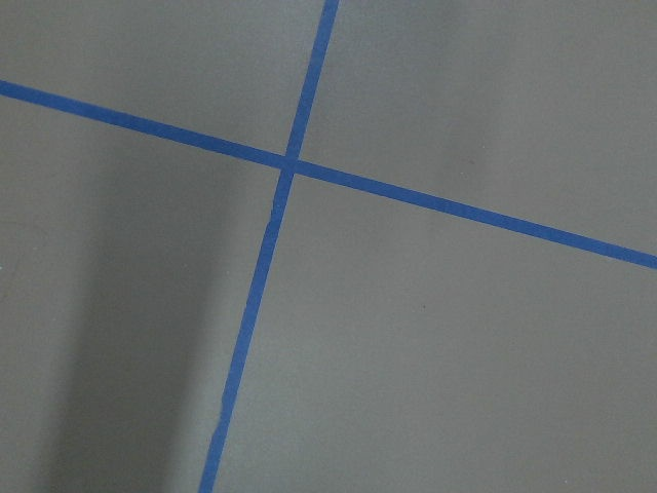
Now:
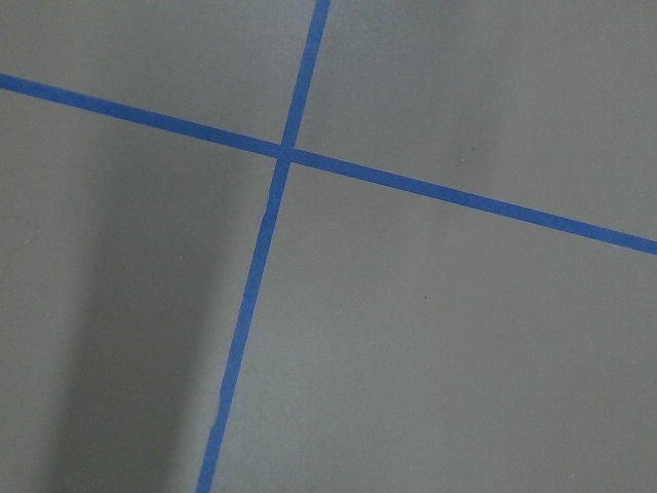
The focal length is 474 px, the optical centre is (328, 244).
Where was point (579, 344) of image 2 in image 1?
[573, 353]
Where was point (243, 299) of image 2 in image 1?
[246, 306]
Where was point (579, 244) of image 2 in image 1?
[573, 256]
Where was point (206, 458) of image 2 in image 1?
[208, 463]
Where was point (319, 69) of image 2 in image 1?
[323, 83]
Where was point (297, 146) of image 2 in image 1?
[300, 157]
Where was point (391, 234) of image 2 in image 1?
[391, 244]
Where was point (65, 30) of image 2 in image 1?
[75, 42]
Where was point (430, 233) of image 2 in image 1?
[429, 243]
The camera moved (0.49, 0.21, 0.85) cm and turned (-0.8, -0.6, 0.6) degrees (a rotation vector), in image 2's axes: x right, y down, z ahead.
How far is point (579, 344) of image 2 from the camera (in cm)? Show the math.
In image 1: (573, 353)
Lens distortion: small
Without the rotation = (573, 353) rotated by (0.8, 0.6, -0.6) degrees = (580, 344)
Shift in x = 580 − 579 = 1 px, too small to triangulate
Depth by eye ≈ 37.1 cm
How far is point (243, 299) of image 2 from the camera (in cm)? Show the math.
In image 1: (246, 306)
Lens distortion: small
Without the rotation = (246, 306) rotated by (0.8, 0.6, -0.6) degrees = (252, 300)
Shift in x = 252 − 243 = 9 px, too small to triangulate
Depth by eye ≈ 34.7 cm
